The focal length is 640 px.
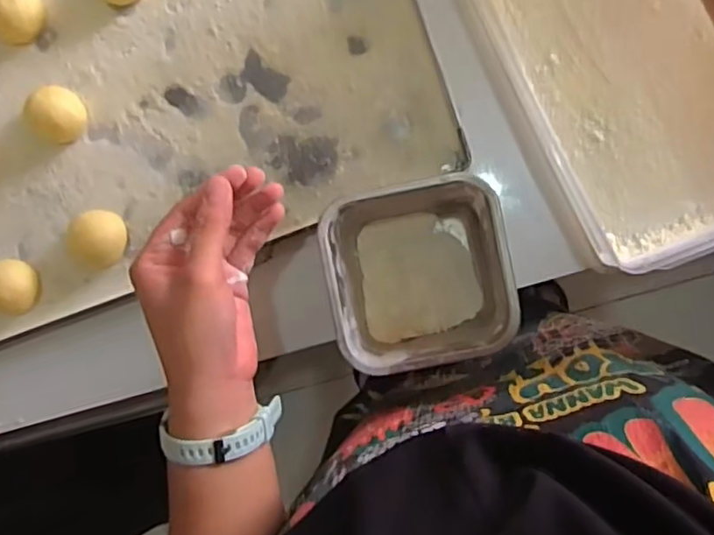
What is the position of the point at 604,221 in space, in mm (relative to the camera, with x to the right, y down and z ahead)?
(187, -35, 467)

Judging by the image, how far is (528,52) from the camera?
47.6 cm

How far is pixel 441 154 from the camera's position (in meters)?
0.490

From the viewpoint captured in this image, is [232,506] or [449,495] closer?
[449,495]

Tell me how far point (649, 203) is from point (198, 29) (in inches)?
14.77

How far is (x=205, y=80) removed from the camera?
519mm

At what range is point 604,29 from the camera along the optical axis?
1.517 ft

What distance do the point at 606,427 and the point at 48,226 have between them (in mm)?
452

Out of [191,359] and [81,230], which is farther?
[81,230]

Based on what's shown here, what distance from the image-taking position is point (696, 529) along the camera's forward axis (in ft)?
0.674

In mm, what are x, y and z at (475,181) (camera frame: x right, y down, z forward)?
(76, -55, 401)

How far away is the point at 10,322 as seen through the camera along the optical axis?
53.9 cm

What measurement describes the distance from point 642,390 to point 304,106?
1.102 ft

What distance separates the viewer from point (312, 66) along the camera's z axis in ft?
1.660

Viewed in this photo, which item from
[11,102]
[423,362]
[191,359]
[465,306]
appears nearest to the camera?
[191,359]

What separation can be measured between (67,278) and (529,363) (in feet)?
1.224

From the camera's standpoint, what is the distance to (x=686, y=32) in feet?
1.475

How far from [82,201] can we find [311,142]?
0.188 metres

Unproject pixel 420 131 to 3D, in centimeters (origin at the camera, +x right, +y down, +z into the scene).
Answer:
(5.0, -10.6, 49.3)

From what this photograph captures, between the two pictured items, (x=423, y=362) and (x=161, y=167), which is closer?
(x=423, y=362)

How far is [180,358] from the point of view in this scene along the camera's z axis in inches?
14.04

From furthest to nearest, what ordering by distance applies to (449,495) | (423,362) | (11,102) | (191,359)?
(11,102), (423,362), (191,359), (449,495)

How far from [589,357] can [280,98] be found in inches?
12.21
